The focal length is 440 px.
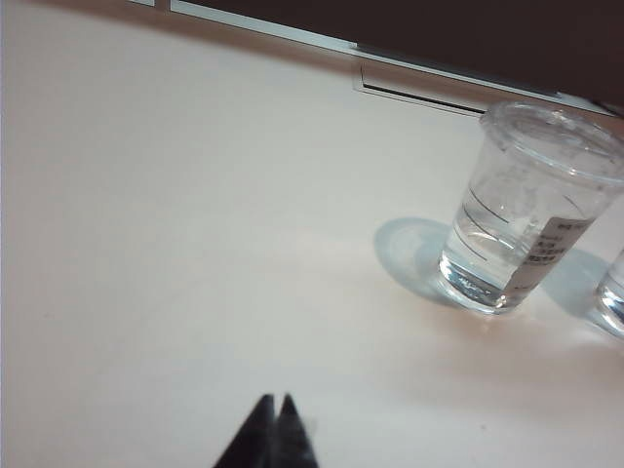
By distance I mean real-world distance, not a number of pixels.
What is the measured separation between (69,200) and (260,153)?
0.549 feet

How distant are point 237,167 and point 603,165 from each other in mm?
271

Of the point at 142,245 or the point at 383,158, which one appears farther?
the point at 383,158

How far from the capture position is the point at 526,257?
27.2 cm

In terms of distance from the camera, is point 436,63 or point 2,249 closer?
point 2,249

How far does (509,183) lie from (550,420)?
0.450 feet

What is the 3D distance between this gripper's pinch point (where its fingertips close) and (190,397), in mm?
142

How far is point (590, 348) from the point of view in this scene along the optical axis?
1.007ft

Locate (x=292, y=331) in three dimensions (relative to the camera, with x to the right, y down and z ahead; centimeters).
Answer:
(-1.6, 5.8, 26.2)

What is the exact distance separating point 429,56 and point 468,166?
0.30 metres

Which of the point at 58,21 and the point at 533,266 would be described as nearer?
the point at 533,266

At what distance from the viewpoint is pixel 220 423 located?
212mm

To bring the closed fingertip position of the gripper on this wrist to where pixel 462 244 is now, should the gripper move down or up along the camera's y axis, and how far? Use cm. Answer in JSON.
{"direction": "up", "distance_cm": 3.2}

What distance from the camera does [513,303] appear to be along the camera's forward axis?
1.010ft

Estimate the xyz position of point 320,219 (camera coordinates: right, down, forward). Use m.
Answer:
(0.000, -0.012, 0.355)

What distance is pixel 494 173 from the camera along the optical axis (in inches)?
10.21

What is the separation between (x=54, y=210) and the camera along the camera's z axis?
0.977ft

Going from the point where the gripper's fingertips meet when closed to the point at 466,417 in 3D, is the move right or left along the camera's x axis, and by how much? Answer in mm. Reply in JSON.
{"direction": "right", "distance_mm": 89}

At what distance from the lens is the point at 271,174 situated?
392mm

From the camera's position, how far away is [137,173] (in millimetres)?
350

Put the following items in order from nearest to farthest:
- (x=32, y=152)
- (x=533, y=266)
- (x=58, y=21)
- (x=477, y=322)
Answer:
(x=533, y=266), (x=477, y=322), (x=32, y=152), (x=58, y=21)

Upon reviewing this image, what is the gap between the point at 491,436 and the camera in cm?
23.8

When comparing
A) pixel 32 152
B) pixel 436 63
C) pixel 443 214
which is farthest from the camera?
pixel 436 63

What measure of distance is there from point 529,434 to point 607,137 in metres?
0.18

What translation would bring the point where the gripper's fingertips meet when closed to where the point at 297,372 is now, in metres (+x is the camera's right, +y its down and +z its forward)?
(-0.003, 0.037, 0.147)

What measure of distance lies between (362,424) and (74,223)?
0.723ft

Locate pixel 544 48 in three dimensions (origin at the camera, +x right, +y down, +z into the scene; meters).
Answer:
(0.351, -0.293, 0.696)
